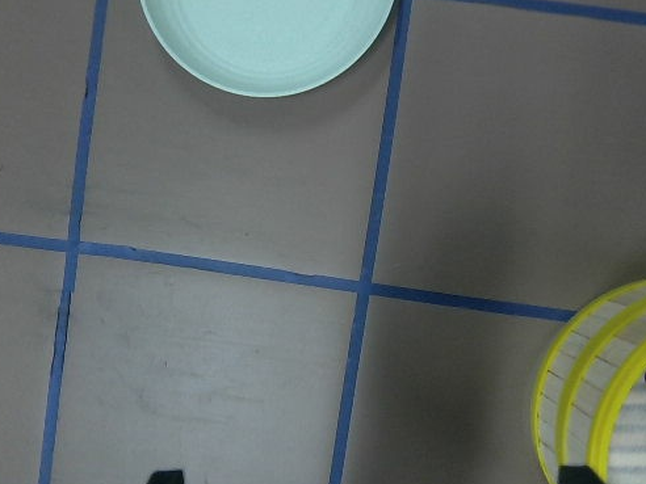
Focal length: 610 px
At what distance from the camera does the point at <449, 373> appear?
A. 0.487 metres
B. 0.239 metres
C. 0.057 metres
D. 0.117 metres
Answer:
A.
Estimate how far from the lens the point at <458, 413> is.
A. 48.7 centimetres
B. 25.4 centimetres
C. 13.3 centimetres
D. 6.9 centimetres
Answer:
A.
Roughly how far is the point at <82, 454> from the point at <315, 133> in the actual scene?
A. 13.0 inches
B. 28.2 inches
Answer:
A.
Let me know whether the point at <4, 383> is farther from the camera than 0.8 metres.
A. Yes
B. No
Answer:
B.
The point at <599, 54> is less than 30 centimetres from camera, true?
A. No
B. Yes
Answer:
A.
